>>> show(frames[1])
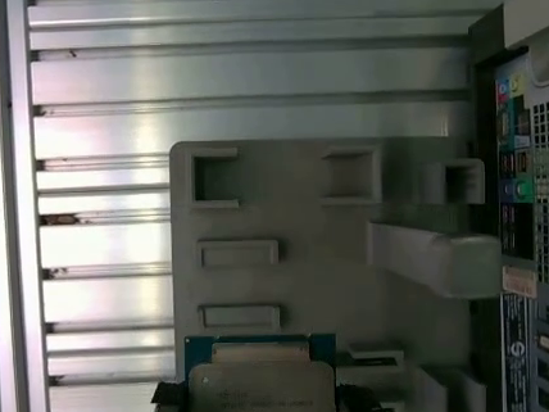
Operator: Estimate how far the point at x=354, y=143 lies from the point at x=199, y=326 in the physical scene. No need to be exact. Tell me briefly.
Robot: Straight-line distance, the point at x=199, y=326 to the point at x=354, y=143: 17cm.
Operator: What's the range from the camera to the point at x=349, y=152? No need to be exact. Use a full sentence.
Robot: The point at x=349, y=152 is at a depth of 34cm.
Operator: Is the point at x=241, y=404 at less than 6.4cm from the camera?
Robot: No
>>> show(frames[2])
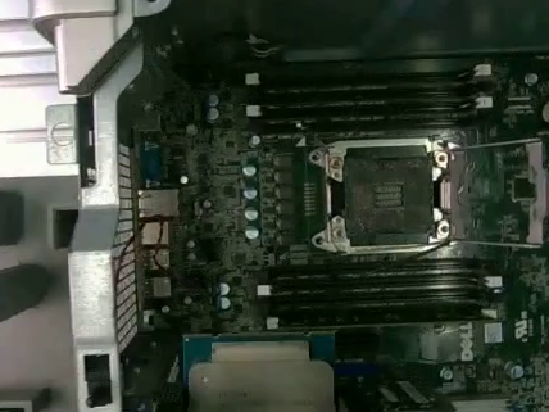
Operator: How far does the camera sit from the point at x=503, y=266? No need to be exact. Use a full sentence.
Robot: The distance from the camera to the point at x=503, y=266 is 36cm.
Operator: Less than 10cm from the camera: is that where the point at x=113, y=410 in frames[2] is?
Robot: No
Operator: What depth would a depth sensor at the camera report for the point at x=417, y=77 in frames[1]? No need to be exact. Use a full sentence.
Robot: Measured from the camera, the point at x=417, y=77 in frames[1] is 38cm away.
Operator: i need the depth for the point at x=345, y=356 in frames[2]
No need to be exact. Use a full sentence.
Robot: Looking through the camera, the point at x=345, y=356 in frames[2] is about 35cm away.
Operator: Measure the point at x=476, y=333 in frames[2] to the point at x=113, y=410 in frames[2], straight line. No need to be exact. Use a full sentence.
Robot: From the point at x=476, y=333 in frames[2] to the point at x=113, y=410 in frames[2] it is 26cm.
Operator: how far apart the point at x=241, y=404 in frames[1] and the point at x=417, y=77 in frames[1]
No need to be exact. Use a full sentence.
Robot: The distance from the point at x=241, y=404 in frames[1] to the point at x=417, y=77 in frames[1] is 30cm.
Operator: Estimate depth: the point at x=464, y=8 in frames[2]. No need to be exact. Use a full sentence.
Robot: The distance between the lens and the point at x=464, y=8 in frames[2] is 27cm.
